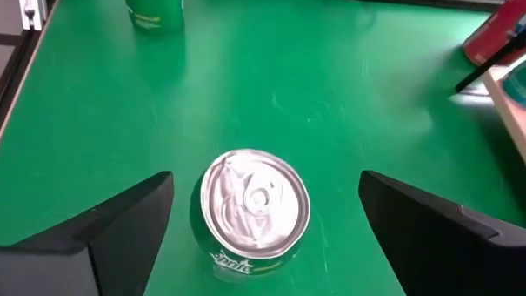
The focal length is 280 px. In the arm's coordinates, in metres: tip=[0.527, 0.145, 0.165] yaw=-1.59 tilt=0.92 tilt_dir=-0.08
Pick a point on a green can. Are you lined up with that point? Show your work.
Green can: at (256, 203)
Where the gripper would land if lowered straight down: (263, 208)
Gap right in the picture ~ -0.004 m
Gap up in the picture ~ 0.002 m
Picture right, in the arm's axes = (cos(yaw), sin(yaw)) = (cos(-1.59), sin(-1.59)) = (-0.019, -1.000)
Picture up, in the arm's axes = (-sin(yaw), cos(yaw)) = (1.000, -0.019)
Move = gap right * picture right + gap up * picture up = -0.004 * (-0.019, -1.000) + 0.002 * (1.000, -0.019) = (0.002, 0.004) m
New position = tip + move = (0.527, 0.145) + (0.002, 0.004) = (0.529, 0.149) m
Distance to move = sqrt(0.002**2 + 0.004**2) = 0.004 m
Lined up (within 0.02 m)? 0.004 < 0.02, so yes
